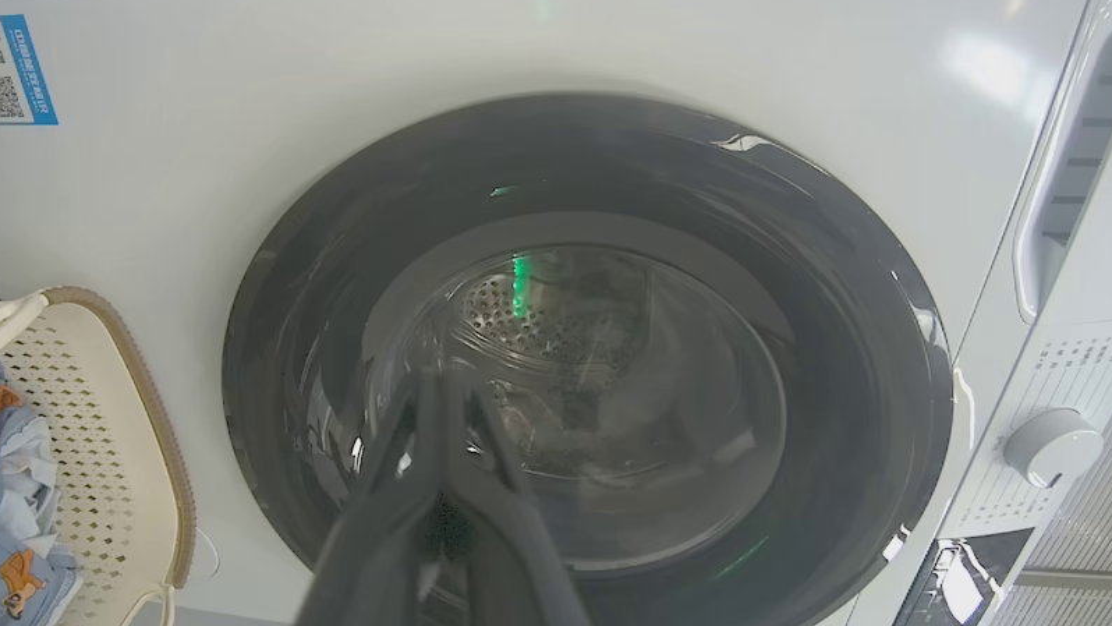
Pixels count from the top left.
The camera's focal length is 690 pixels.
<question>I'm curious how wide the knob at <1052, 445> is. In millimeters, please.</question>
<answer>I'd say 50 millimeters.</answer>
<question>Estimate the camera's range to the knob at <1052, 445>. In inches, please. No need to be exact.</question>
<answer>Approximately 16 inches.</answer>
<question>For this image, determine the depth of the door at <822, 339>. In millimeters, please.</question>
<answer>Roughly 385 millimeters.</answer>
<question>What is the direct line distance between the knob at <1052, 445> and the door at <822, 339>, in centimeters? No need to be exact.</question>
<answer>Estimated: 18 centimeters.</answer>
